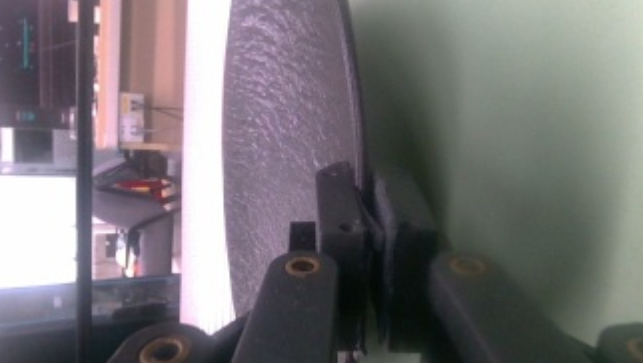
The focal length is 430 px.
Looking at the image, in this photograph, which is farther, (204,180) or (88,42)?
(88,42)

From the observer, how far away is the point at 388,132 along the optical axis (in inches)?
6.97

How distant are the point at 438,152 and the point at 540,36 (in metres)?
0.048

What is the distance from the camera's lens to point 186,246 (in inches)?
20.31

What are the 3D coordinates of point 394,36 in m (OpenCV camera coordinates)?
(0.029, -0.057, 0.172)

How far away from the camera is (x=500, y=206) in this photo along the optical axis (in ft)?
0.426

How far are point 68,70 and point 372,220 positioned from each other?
1.922m

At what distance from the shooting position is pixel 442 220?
15.0 cm

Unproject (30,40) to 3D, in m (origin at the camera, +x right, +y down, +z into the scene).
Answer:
(-1.101, -0.534, 1.618)

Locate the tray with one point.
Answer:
(294, 100)

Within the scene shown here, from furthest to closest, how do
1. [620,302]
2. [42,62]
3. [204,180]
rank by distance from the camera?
[42,62] > [204,180] > [620,302]

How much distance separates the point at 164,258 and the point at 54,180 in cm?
176.7

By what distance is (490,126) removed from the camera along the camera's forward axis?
13.3 centimetres

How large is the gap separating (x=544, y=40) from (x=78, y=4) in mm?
1285

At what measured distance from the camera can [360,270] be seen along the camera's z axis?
83 millimetres

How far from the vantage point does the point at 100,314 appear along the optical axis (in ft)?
4.736

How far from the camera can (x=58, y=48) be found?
165.2 centimetres

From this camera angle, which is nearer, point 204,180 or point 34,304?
point 204,180
